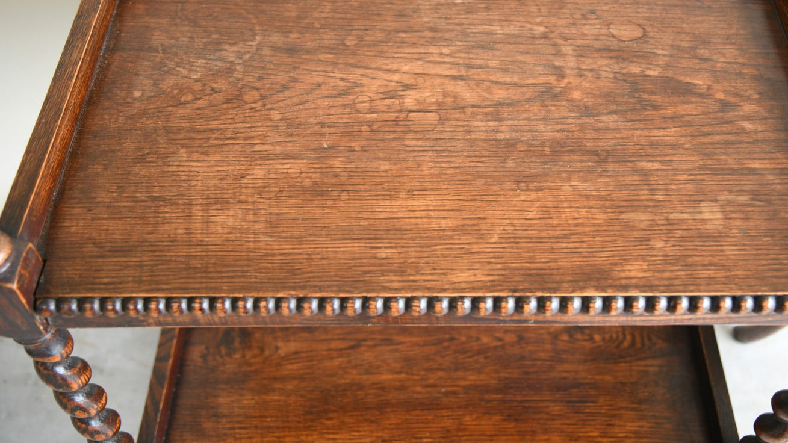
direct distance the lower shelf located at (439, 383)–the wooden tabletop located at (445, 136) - 346mm
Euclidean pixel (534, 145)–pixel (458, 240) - 111mm
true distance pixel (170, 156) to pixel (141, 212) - 56mm
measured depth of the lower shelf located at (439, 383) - 1070mm
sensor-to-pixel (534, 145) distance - 831mm
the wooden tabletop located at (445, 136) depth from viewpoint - 839mm
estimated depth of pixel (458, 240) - 778mm
